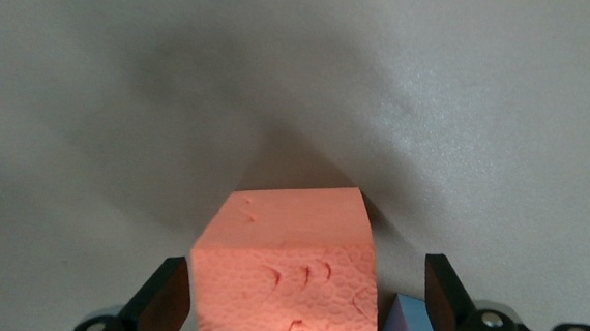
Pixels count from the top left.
1. Quick sanity check: is the block @ <284, 258> closer than 0.033 m to the end effector tips?
No
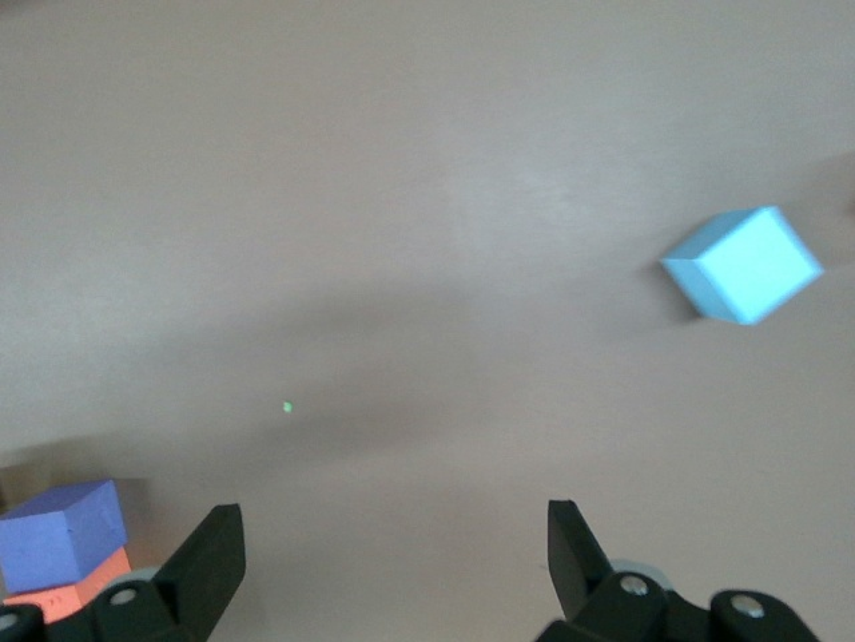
2. Quick sanity check: is the orange block @ <58, 602> closer than 0.2 m to the end effector tips?
No
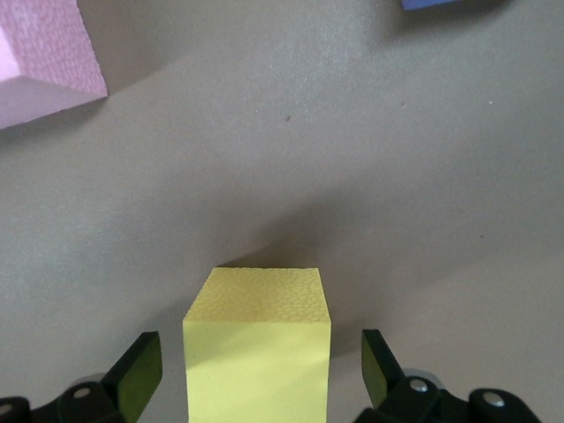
3. Quick sanity check: is the pink block @ <49, 68> closer than 0.22 m to the end effector tips?
Yes
